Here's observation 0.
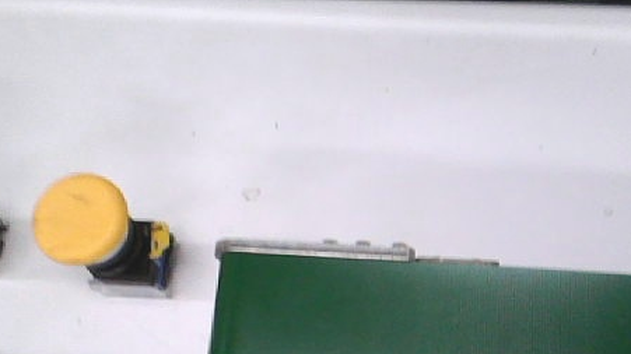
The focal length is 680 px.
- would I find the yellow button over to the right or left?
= left
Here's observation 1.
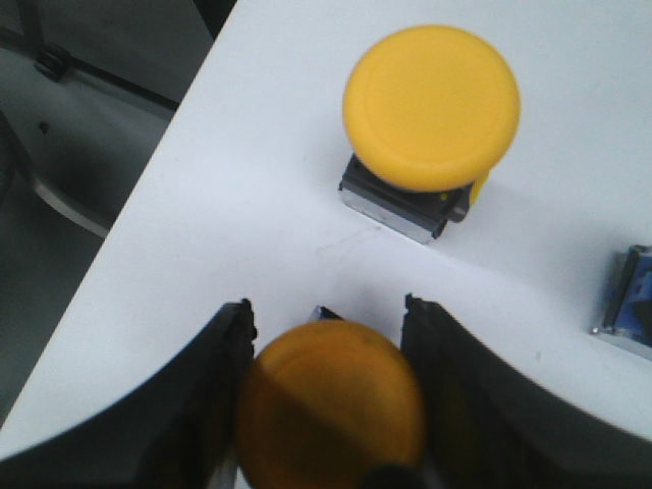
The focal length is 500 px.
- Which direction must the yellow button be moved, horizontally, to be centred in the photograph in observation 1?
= left
